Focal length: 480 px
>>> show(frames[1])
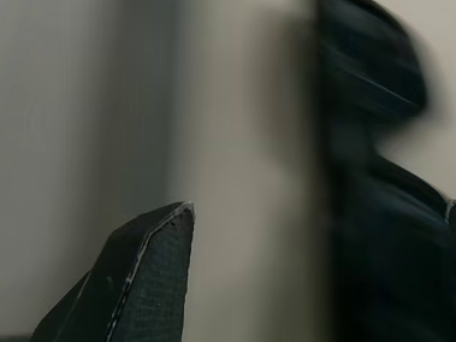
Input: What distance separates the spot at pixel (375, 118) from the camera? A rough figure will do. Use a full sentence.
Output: The z-distance from the camera to the spot at pixel (375, 118) is 15 centimetres.
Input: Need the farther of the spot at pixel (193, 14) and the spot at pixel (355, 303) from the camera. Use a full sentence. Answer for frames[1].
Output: Of the spot at pixel (193, 14) and the spot at pixel (355, 303), the one farther from the camera is the spot at pixel (193, 14).
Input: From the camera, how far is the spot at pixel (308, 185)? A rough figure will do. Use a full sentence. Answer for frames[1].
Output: The range from the camera to the spot at pixel (308, 185) is 15 centimetres.
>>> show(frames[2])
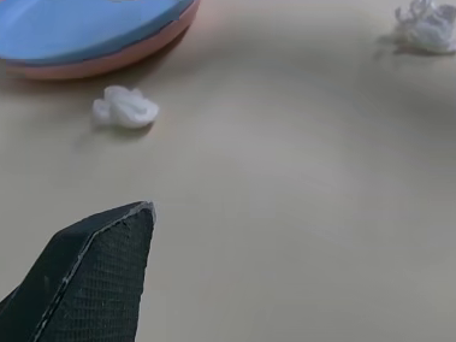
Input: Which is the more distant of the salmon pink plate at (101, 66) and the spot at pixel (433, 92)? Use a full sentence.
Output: For the salmon pink plate at (101, 66) versus the spot at pixel (433, 92), the deeper object is the salmon pink plate at (101, 66).
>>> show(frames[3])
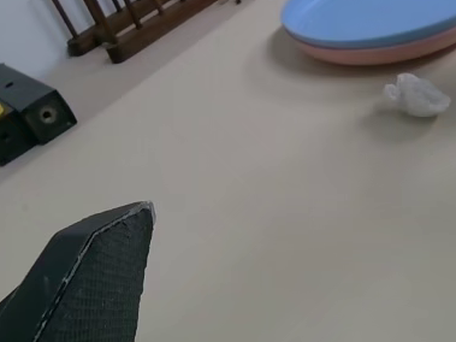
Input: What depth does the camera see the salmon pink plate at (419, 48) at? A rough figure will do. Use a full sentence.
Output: The distance from the camera to the salmon pink plate at (419, 48) is 35 centimetres.
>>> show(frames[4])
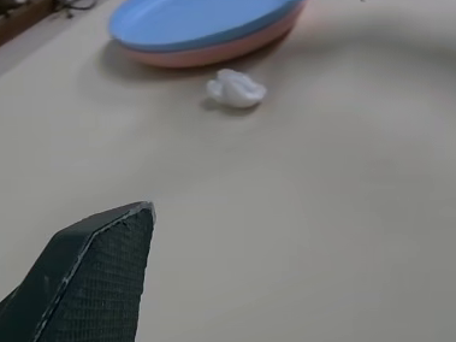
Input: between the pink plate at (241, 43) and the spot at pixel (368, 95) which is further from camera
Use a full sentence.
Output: Of the pink plate at (241, 43) and the spot at pixel (368, 95), the more remote from the camera is the pink plate at (241, 43).
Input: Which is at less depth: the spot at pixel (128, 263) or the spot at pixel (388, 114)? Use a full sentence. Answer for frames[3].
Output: The nearer to the camera, of the spot at pixel (128, 263) and the spot at pixel (388, 114), is the spot at pixel (128, 263).
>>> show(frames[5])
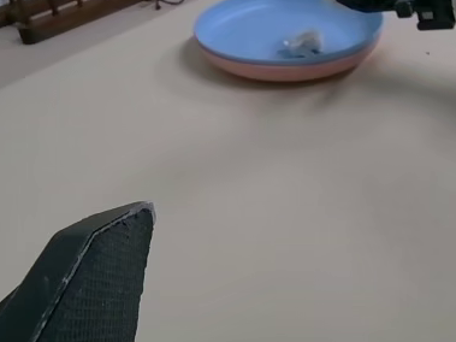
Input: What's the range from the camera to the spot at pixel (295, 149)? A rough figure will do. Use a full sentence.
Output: From the lens, the spot at pixel (295, 149) is about 35 centimetres away.
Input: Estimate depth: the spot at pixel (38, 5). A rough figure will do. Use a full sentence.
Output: The spot at pixel (38, 5) has a depth from the camera of 65 centimetres.
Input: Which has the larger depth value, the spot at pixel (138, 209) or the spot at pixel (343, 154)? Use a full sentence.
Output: Between the spot at pixel (138, 209) and the spot at pixel (343, 154), the object deeper in the scene is the spot at pixel (343, 154).
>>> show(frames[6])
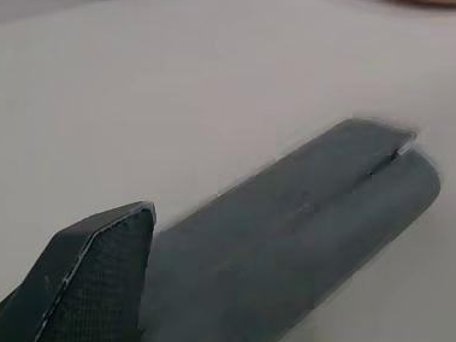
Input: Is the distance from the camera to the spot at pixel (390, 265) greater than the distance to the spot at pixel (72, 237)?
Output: yes
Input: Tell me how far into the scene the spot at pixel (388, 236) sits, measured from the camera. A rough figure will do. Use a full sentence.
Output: The spot at pixel (388, 236) is at a depth of 20 centimetres.
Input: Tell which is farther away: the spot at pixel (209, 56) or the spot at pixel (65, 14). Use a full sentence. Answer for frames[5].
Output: Seen from the camera, of the spot at pixel (209, 56) and the spot at pixel (65, 14) the further one is the spot at pixel (65, 14).
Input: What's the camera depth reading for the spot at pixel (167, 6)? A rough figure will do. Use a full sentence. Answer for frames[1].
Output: The spot at pixel (167, 6) has a depth from the camera of 17 centimetres.
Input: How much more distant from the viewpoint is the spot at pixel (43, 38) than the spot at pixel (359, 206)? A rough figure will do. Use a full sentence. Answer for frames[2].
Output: Relative to the spot at pixel (359, 206), the spot at pixel (43, 38) is further back by 18 centimetres.
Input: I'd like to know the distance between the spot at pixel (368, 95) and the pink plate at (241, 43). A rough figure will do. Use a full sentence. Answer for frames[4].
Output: The segment joining the spot at pixel (368, 95) and the pink plate at (241, 43) has a length of 12 centimetres.
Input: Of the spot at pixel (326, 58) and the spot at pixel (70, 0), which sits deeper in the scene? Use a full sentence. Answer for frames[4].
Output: Between the spot at pixel (326, 58) and the spot at pixel (70, 0), the one lying at greater depth is the spot at pixel (70, 0).
